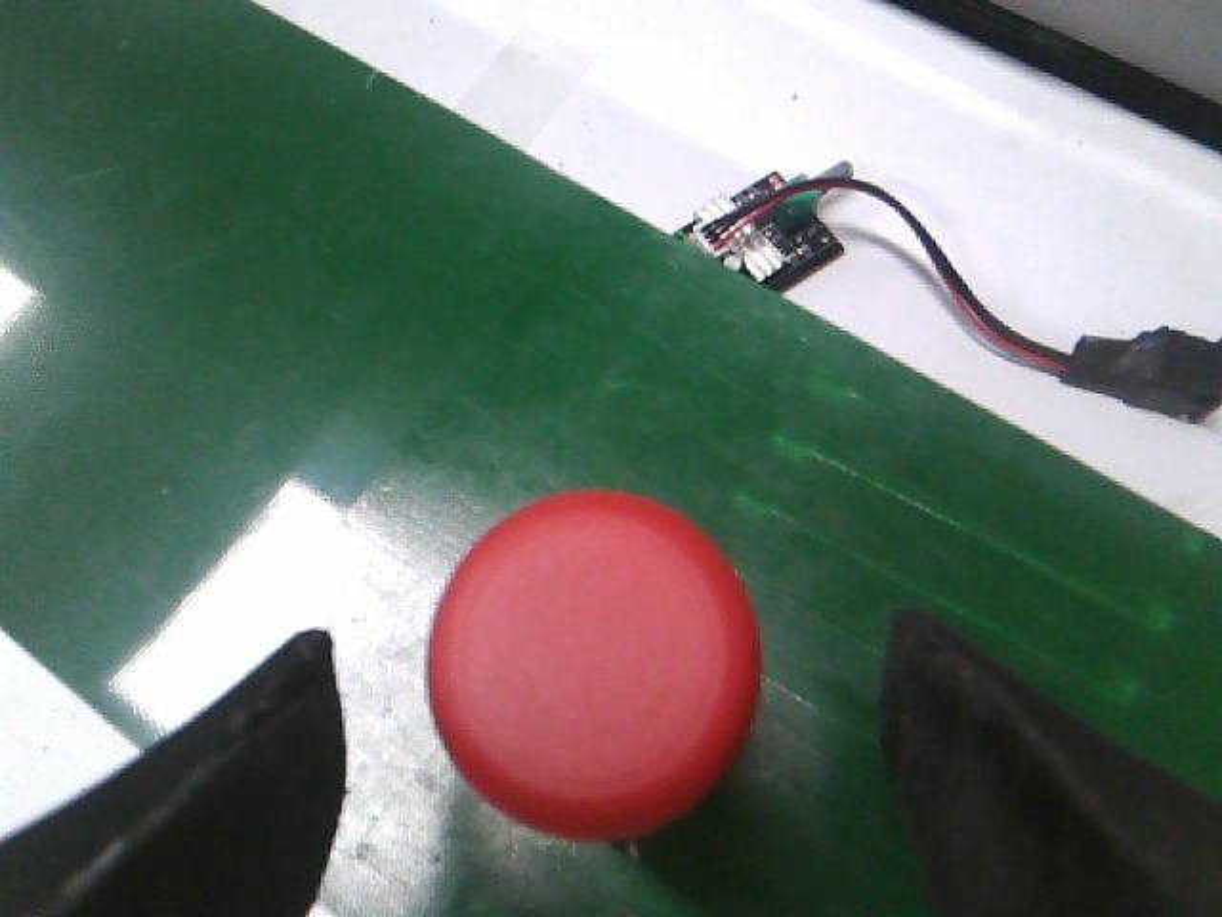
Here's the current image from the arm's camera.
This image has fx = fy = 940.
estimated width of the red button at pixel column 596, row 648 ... 3.9 cm
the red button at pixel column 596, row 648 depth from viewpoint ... 11.0 cm
